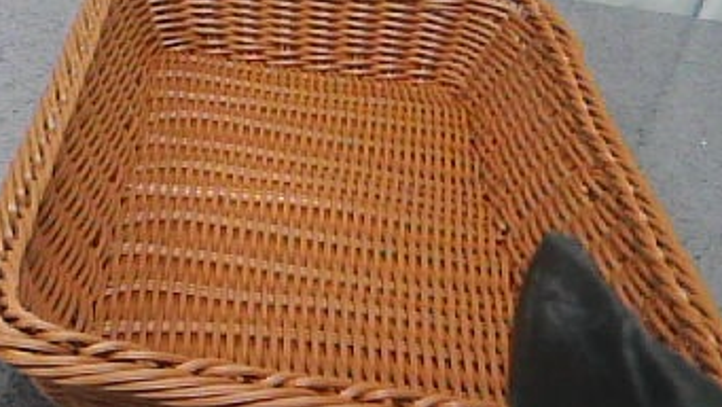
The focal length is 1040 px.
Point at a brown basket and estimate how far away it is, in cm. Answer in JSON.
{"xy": [339, 208], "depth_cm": 46.6}
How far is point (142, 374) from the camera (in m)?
0.28
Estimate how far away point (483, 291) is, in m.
0.43
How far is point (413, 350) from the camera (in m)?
0.39
